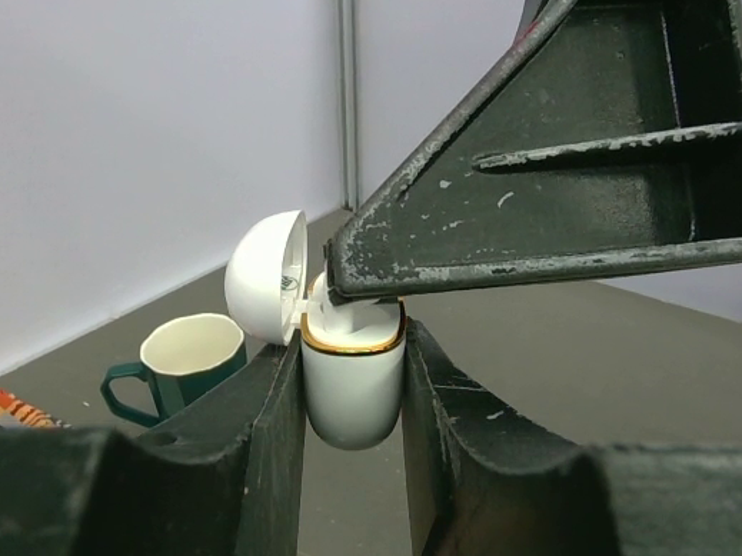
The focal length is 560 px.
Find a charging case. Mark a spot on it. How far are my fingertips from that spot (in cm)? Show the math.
Where the fingertips would meet: at (354, 334), depth ≈ 14.9 cm
Charging case: at (353, 343), depth ≈ 11.0 cm
Forward = object depth − fingertip depth = 11.0 − 14.9 = -3.9 cm
Right of the fingertips ≈ 0.0 cm
Down from the fingertips ≈ -0.3 cm
Total distance = √(forward² + right² + down²) = √((-3.9)² + 0.0² + (-0.3)²) = 3.9 cm
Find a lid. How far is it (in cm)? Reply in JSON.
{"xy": [268, 265], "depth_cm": 11.2}
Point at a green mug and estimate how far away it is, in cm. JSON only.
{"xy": [192, 353], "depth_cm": 48.9}
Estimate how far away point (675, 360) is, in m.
0.592
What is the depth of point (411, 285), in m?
0.108
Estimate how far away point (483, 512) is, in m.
0.048
